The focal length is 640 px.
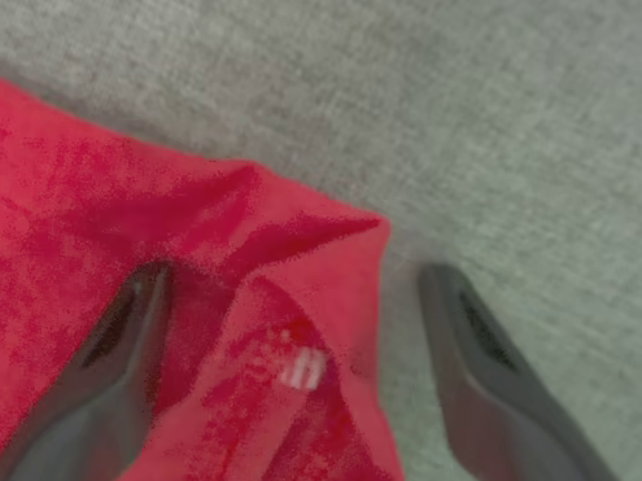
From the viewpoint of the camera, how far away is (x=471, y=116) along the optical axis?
9.6 centimetres

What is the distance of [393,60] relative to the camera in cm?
9.2

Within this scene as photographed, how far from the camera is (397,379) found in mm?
104

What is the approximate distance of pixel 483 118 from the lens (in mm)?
96

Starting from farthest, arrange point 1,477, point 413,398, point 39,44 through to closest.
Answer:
point 413,398 > point 39,44 > point 1,477

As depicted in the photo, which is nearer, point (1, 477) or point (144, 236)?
point (1, 477)

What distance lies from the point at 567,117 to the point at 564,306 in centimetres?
3.0

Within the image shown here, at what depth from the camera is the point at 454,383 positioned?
0.086m

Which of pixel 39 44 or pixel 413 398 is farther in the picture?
pixel 413 398

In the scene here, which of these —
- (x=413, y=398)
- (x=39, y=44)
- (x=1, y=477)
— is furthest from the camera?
(x=413, y=398)

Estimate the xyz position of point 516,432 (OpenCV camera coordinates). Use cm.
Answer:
(2.3, 2.3, 7.6)

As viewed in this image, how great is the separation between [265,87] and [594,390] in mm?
75

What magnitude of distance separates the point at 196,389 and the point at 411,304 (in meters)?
0.036

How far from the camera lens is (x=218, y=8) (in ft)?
0.286

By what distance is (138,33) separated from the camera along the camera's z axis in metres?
0.086

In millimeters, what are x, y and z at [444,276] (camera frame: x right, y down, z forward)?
(18, 5, 97)

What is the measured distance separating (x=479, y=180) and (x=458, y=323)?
0.89 inches

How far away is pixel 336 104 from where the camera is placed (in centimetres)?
9.2

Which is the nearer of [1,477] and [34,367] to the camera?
[1,477]

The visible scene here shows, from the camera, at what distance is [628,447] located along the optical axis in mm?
113

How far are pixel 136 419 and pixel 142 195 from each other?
0.031 meters

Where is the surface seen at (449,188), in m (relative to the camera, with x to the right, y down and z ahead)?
(0.019, -0.008, 0.098)

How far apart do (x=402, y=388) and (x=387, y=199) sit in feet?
0.104
